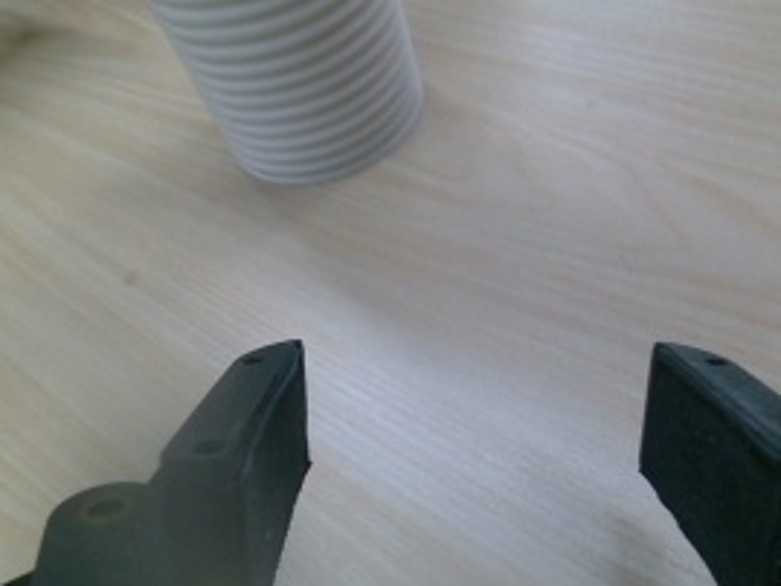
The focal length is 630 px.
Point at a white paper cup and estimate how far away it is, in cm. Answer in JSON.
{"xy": [303, 71], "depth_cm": 17.6}
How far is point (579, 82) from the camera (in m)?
0.211
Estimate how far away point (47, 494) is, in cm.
16.8
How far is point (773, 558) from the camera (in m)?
0.072
